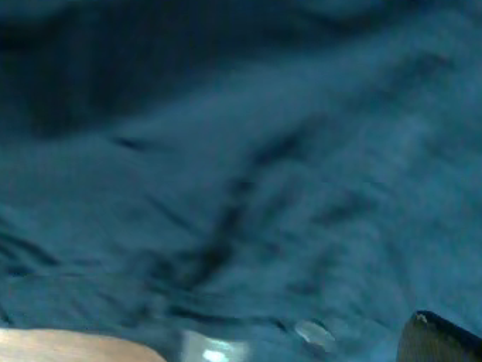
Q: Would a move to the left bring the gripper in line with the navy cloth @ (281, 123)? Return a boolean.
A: False
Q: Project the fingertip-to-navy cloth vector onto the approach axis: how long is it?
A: 6.7in.
